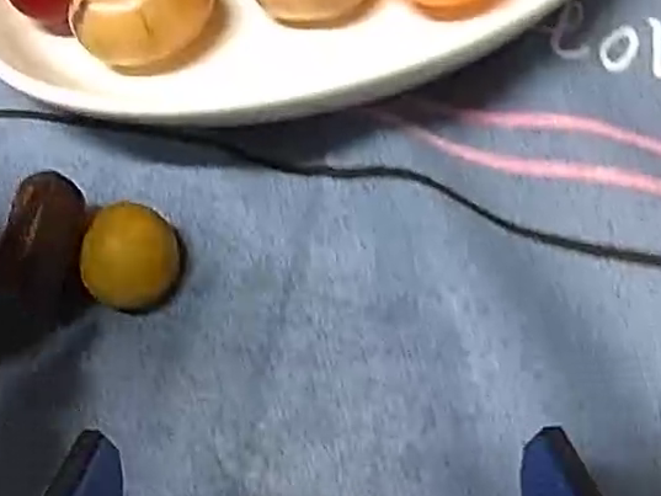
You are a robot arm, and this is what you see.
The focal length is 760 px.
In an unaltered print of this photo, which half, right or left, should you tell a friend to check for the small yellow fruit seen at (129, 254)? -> Left
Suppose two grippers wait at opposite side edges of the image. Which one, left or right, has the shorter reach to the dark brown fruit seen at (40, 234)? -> Left
